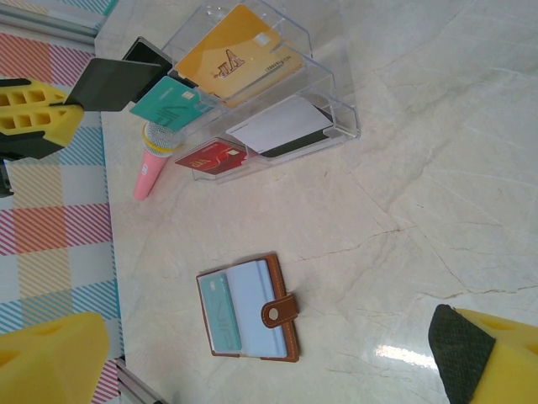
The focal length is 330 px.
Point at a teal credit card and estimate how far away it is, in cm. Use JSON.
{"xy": [171, 105], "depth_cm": 31.6}
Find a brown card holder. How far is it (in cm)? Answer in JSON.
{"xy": [279, 311], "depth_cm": 28.6}
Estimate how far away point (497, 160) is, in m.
0.189
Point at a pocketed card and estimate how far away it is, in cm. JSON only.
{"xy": [234, 56], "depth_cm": 23.1}
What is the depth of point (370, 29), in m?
0.241
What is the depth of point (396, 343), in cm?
24.2
